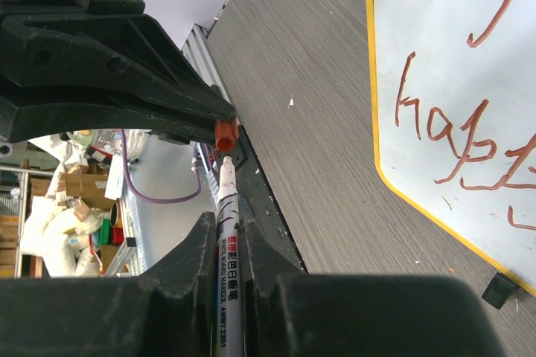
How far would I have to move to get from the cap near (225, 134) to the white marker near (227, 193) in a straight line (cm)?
4.7 cm
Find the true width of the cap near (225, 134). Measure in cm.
1.5 cm
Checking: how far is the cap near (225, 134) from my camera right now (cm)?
18.8 cm
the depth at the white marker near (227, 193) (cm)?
15.5 cm
